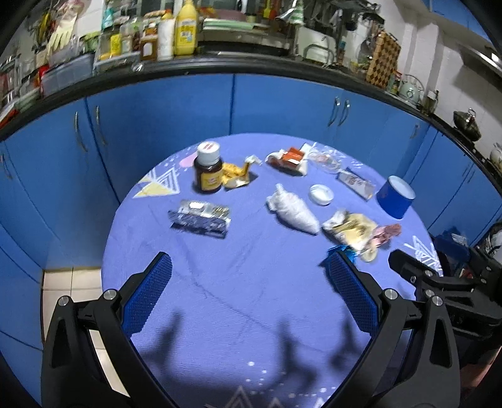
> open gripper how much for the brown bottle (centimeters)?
4.0 cm
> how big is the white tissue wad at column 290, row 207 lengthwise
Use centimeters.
8.3 cm
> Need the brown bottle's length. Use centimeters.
7.5 cm
